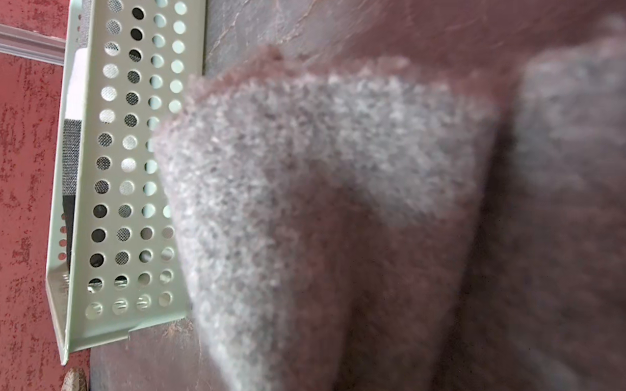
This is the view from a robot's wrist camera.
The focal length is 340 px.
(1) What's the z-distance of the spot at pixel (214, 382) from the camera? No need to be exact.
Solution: ~23 centimeters
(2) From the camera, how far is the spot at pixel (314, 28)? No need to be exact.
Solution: ~17 centimeters
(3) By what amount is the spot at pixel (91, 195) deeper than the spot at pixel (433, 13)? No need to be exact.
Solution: ~9 centimeters
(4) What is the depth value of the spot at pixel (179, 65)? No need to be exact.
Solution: ~25 centimeters
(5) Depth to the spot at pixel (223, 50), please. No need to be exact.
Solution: ~24 centimeters
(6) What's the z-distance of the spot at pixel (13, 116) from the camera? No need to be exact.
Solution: ~55 centimeters
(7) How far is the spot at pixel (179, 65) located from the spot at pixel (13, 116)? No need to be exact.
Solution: ~52 centimeters
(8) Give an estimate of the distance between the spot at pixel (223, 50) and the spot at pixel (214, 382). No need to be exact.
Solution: ~22 centimeters
